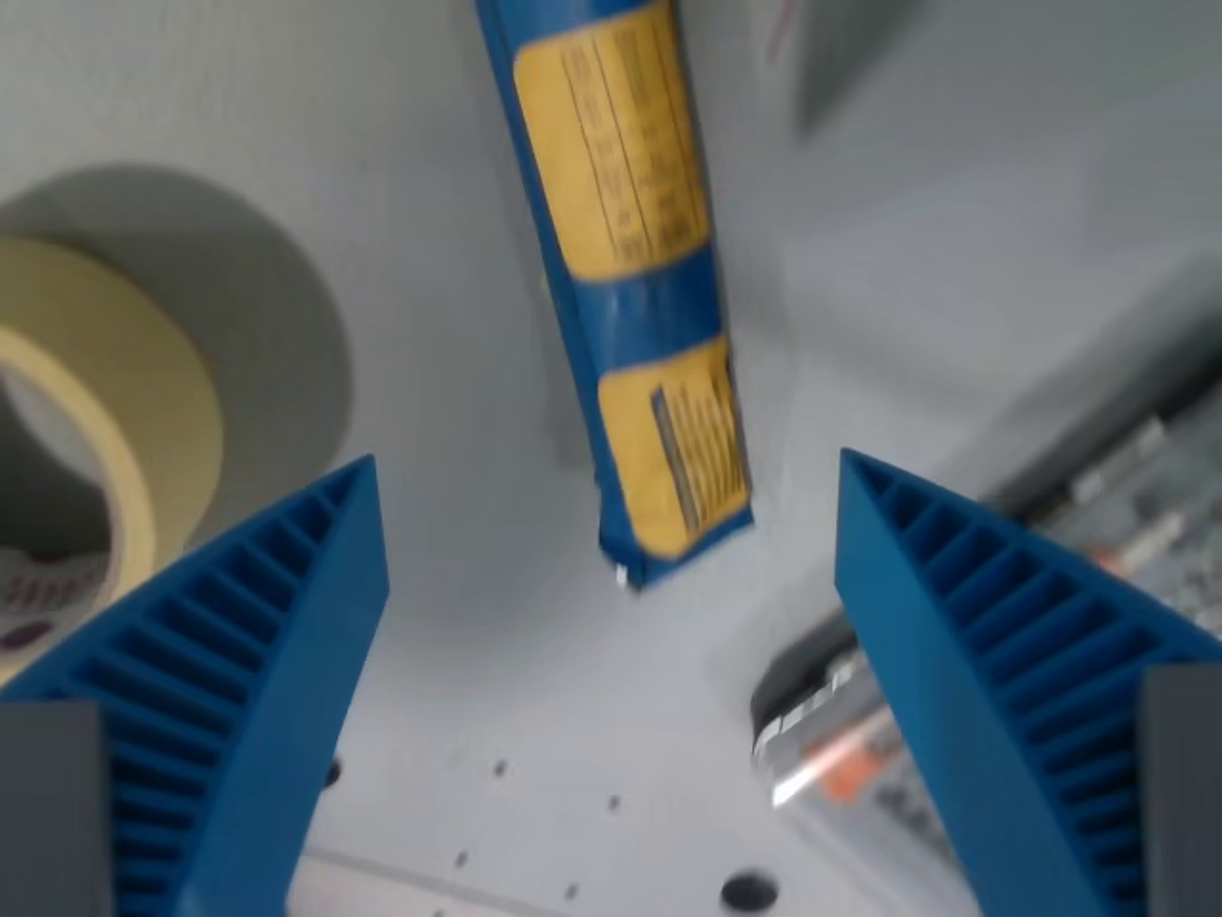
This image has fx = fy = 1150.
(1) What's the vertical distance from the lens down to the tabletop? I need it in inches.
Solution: About 10.7 in.
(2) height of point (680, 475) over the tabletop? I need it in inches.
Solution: About 1.1 in.
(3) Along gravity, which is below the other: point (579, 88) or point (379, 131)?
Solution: Point (379, 131).
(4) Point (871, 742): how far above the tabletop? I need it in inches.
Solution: About 0.7 in.
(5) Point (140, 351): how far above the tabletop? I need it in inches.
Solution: About 0.8 in.
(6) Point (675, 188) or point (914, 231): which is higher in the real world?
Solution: Point (675, 188).
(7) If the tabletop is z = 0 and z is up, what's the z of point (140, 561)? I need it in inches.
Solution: About 1.9 in.
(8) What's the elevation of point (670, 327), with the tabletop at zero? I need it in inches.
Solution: About 1.1 in.
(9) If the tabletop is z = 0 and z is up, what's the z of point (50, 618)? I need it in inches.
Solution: About 1.3 in.
